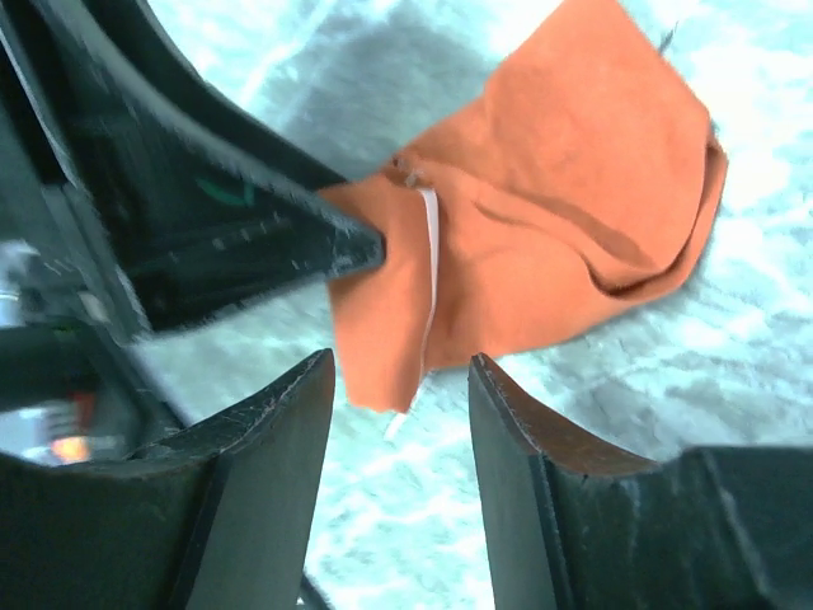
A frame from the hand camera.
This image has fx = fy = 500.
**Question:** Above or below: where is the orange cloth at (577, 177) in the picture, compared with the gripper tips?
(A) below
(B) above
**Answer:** (B) above

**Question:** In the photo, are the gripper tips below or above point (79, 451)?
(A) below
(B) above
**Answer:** (B) above

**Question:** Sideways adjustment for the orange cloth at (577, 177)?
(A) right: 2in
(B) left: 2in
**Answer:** (A) right: 2in

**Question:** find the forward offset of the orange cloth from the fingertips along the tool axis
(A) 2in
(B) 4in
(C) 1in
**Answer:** (A) 2in

